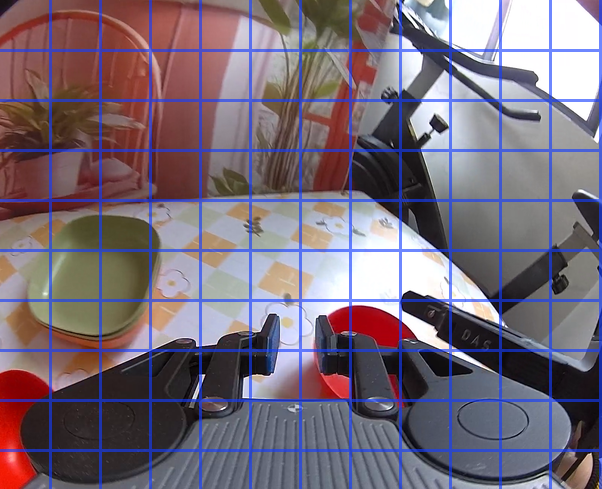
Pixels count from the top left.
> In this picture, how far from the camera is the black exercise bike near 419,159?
about 27.5 inches
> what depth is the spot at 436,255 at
about 20.4 inches
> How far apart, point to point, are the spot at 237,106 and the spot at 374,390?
about 21.9 inches
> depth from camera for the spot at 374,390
about 2.5 inches
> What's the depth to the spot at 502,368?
about 4.4 inches
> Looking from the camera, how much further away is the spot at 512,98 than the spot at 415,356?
about 20.5 inches
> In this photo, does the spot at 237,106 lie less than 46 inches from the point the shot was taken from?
yes
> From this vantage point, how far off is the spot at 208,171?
about 21.9 inches
